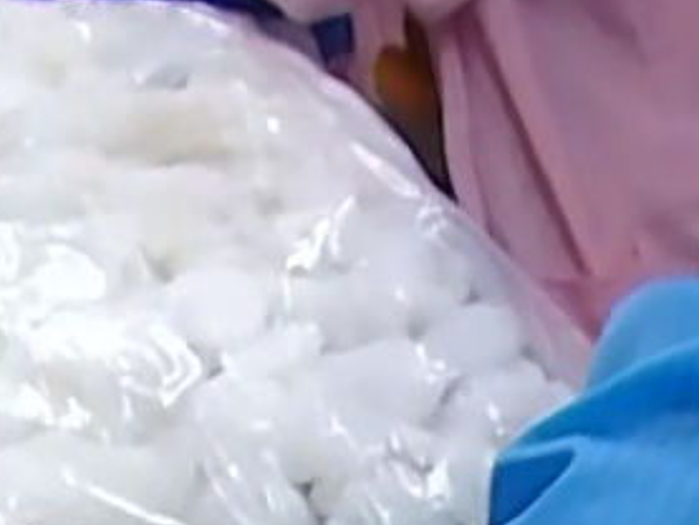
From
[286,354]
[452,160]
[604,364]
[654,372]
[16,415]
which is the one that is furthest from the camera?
[452,160]

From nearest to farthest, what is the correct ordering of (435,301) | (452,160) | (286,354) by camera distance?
(286,354) < (435,301) < (452,160)

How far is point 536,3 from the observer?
3.066ft

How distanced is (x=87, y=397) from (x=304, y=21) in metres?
0.426

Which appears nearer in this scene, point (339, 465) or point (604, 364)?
point (604, 364)

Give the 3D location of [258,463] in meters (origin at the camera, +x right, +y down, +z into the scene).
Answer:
(-0.029, 0.064, 0.454)

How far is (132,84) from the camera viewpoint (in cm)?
61.7

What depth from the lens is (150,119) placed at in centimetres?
60.5

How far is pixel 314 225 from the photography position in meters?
0.549

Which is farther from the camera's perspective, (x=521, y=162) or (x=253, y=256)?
(x=521, y=162)

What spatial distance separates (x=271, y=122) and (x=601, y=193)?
0.402m

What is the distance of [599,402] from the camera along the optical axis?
35.5 centimetres

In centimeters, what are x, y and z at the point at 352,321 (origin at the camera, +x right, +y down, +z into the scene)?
(0.1, 2.3, 55.6)

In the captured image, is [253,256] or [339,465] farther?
[253,256]

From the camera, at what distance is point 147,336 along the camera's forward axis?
1.543 feet

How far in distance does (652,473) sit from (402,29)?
81.2 cm

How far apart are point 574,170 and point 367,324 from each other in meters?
0.415

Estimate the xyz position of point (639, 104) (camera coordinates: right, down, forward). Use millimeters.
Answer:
(189, -103, 962)

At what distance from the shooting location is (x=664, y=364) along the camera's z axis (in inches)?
13.68

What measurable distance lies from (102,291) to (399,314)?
5.03 inches

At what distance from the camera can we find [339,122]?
61.9 centimetres

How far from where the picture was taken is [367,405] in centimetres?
49.7

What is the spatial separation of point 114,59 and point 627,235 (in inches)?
16.63
